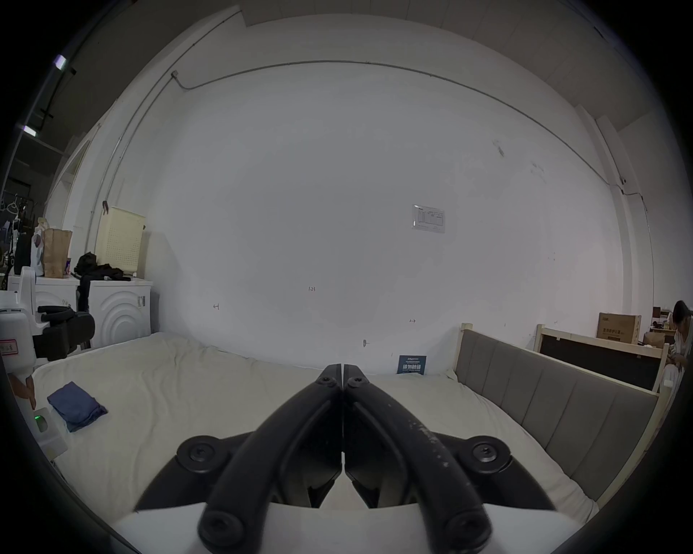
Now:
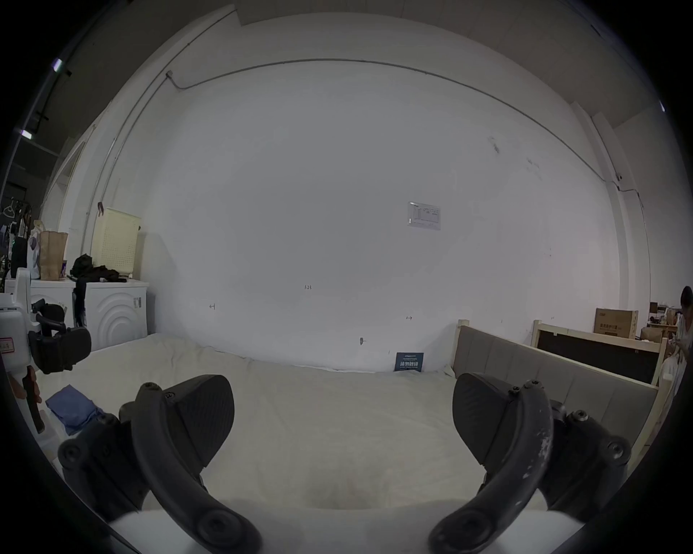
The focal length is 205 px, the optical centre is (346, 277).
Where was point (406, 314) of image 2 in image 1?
[409, 317]
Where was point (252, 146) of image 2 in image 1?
[257, 147]
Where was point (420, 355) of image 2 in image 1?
[423, 358]
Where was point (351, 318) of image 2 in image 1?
[355, 320]
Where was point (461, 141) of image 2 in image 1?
[465, 144]
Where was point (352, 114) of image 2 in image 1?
[357, 116]
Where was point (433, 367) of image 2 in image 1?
[436, 370]
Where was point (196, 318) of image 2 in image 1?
[199, 318]
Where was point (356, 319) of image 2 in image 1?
[360, 321]
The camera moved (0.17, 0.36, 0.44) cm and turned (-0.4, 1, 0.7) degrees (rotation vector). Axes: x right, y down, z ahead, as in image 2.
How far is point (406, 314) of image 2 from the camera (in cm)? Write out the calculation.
Same point in image 1: (409, 317)
Lens distortion: small
Without the rotation = (409, 317) rotated by (0.4, -1, -0.7) degrees = (405, 315)
Parallax in x = 405 − 406 = -1 px, too small to triangulate
Depth ≈ 117.8 cm
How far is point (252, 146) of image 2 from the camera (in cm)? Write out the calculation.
Same point in image 1: (257, 147)
Lens distortion: too large to triangulate
Depth ≈ 119.6 cm
